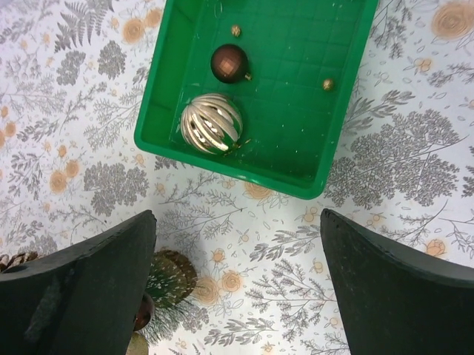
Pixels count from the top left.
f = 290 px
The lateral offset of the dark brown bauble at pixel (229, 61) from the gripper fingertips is one centimetre left.
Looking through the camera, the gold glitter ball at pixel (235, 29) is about thirty-eight centimetres away.
